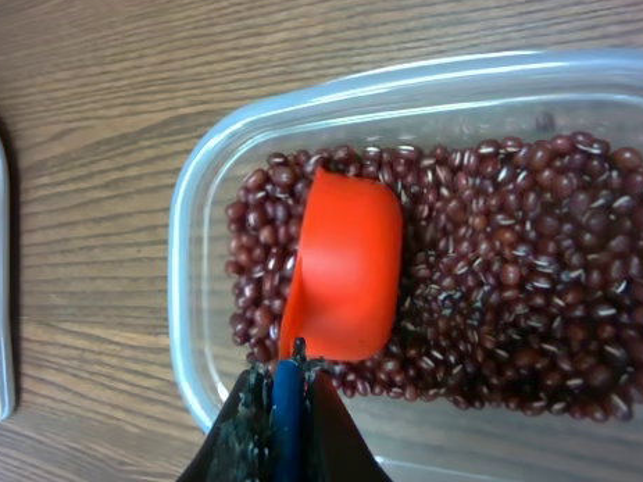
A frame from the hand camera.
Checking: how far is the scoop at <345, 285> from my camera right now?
About 13.2 centimetres.
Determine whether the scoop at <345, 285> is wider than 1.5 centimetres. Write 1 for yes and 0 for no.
1
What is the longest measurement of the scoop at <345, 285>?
About 5.8 centimetres.
